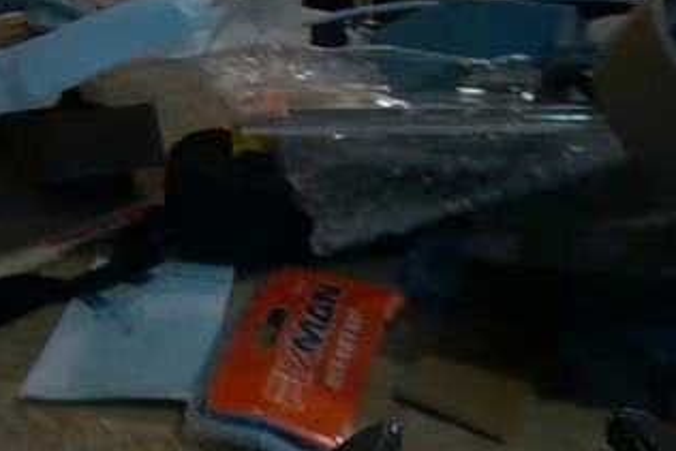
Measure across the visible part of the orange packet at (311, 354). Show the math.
Physical size ~ 4.5 cm
Opposite edges: (234, 327), (369, 375)
Size in pixels = sqrt((369 - 234)**2 + (375 - 327)**2) = 143 px
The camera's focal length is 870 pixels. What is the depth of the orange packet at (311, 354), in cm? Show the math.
Depth = focal length * physical size / size in pixels = 870 * 4.5 / 143 = 27.4 cm
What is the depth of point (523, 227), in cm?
28.7
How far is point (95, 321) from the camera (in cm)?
27.5
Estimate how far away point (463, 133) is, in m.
0.299
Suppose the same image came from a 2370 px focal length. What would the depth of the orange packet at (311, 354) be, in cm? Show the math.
Depth = focal length * physical size / size in pixels = 2370 * 4.5 / 143 = 74.6 cm
